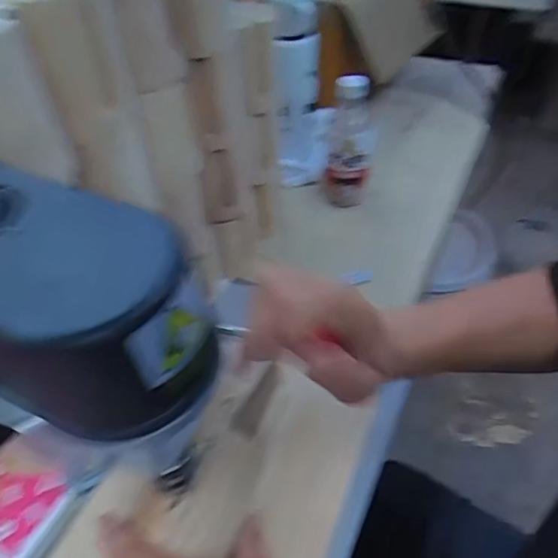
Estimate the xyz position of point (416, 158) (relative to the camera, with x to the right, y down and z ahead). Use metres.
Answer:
(0.229, -0.200, 0.823)

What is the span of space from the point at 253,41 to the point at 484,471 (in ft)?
3.632

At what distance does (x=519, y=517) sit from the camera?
111.0 centimetres

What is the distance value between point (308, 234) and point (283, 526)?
16.20 inches

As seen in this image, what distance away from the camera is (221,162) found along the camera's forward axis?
0.544 meters

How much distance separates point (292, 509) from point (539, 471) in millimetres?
997

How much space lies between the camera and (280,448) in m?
0.437

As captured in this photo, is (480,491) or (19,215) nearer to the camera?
(19,215)

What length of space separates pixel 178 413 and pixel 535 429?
125.9 centimetres

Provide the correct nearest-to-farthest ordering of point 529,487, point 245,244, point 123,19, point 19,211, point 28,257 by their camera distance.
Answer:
point 28,257 < point 19,211 < point 123,19 < point 245,244 < point 529,487

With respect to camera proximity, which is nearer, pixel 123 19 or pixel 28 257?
pixel 28 257

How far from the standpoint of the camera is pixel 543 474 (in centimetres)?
117.0

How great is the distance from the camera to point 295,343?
0.273m

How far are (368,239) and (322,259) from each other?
0.272 ft

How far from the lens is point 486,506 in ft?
3.731

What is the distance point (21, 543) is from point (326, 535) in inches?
10.93

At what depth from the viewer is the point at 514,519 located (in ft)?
3.638

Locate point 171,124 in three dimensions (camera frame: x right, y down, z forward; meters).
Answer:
(-0.101, -0.146, 0.467)

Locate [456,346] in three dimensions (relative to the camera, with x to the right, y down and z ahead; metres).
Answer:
(0.134, 0.051, 0.372)

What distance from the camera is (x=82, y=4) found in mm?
315

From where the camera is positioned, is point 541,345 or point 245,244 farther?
point 245,244

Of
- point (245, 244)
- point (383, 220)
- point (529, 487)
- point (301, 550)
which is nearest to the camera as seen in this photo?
point (301, 550)

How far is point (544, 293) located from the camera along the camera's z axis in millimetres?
380
